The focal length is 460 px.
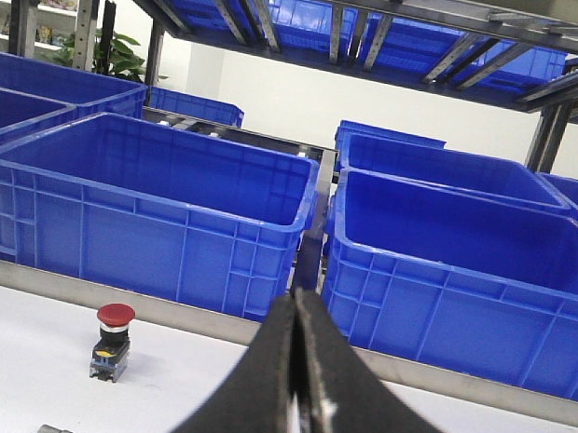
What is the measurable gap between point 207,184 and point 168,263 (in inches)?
11.75

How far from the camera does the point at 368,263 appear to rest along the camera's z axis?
0.572 meters

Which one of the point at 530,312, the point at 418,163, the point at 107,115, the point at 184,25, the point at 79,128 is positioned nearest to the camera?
the point at 530,312

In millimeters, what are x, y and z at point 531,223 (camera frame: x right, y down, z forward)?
(441, 13, 842)

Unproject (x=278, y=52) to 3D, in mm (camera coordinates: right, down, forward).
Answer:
(-55, -839, 2330)

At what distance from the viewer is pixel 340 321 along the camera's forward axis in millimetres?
614

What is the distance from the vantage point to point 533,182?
3.281 feet

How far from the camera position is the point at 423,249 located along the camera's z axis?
0.887m

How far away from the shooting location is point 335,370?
79 mm

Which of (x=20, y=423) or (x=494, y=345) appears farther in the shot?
(x=494, y=345)

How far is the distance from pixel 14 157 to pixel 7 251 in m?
0.131

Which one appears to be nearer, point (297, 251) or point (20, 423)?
point (20, 423)

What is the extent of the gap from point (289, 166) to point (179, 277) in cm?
33.0

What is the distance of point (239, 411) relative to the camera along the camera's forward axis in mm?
68

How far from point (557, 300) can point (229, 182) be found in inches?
22.26

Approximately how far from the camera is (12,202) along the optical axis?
60.8cm

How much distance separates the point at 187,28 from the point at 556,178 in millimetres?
1871

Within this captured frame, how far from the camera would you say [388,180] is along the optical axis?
0.848 metres

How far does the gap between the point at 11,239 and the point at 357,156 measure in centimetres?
76.5

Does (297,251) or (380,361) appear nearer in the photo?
(380,361)

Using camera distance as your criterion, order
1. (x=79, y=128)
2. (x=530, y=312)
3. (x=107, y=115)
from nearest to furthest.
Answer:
(x=530, y=312) → (x=79, y=128) → (x=107, y=115)

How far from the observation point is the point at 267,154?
0.852 meters

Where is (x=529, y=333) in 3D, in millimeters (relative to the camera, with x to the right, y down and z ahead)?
(299, 145, 581)
